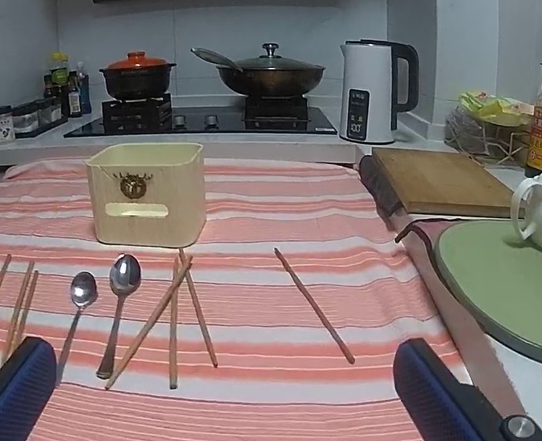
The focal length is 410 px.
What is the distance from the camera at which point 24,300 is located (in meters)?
0.44

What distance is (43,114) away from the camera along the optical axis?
1146mm

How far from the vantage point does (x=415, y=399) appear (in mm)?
101

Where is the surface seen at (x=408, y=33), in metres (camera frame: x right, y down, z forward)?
(0.443, -0.575, 1.136)

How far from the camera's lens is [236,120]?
1.19m

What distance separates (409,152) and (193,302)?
0.57 meters

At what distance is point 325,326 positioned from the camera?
0.43 meters

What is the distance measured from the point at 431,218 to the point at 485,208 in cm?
9.4

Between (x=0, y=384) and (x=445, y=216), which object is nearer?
(x=0, y=384)

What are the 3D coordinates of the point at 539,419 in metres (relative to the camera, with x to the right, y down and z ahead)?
(0.202, 0.144, 0.228)

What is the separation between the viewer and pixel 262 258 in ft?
1.84

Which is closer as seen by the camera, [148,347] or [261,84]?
[148,347]

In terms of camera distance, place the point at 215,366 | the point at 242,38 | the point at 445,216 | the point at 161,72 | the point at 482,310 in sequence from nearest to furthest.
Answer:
1. the point at 482,310
2. the point at 215,366
3. the point at 445,216
4. the point at 161,72
5. the point at 242,38

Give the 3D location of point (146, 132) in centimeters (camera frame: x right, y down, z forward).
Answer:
(-33.1, -23.7, 105.1)

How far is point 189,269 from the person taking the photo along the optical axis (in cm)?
53.2

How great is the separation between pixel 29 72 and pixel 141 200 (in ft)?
3.36

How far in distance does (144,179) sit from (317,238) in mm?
267

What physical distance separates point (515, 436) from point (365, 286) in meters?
0.44

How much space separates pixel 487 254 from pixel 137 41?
1.41 meters

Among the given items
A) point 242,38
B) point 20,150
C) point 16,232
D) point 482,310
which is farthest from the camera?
point 242,38

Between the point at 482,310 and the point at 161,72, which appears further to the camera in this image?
the point at 161,72

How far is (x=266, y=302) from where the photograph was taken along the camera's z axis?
473mm

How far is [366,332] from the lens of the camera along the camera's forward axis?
1.381ft
